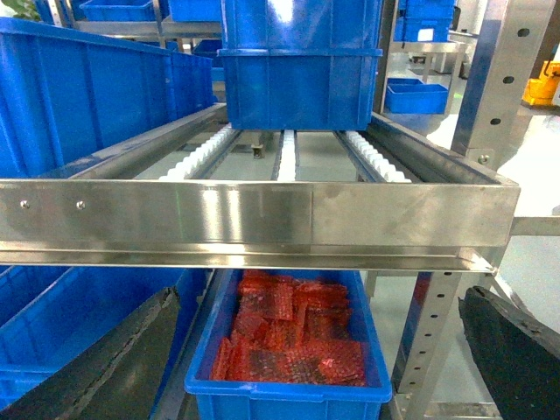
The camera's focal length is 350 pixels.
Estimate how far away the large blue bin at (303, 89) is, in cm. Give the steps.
Physical span ≈ 31.9 cm
Edge pixels: (226, 89), (373, 89)
Span in pixels = 373 - 226 = 147 px
Depth = focal length · physical span / span in pixels = 350 · 31.9 / 147 = 76.0 cm
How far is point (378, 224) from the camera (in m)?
0.35
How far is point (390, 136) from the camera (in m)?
0.70
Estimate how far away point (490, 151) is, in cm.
44.9
